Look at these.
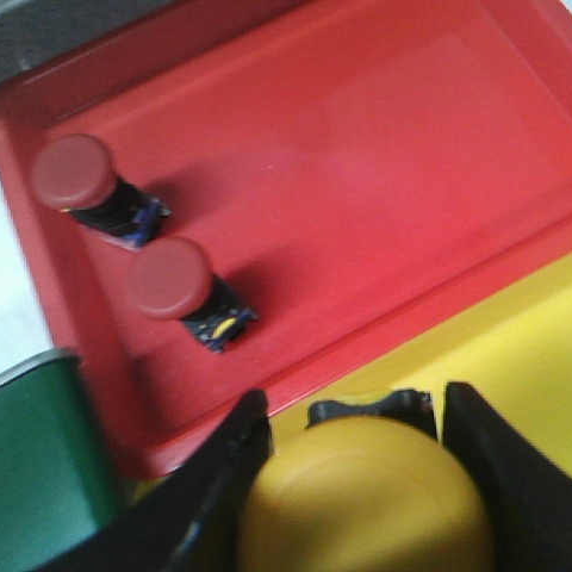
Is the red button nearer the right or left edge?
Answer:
left
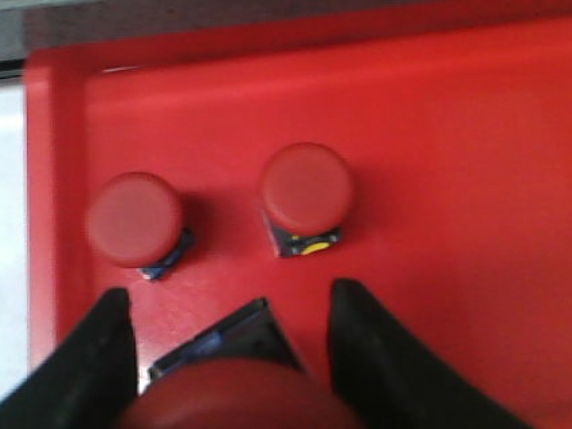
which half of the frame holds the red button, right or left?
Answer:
left
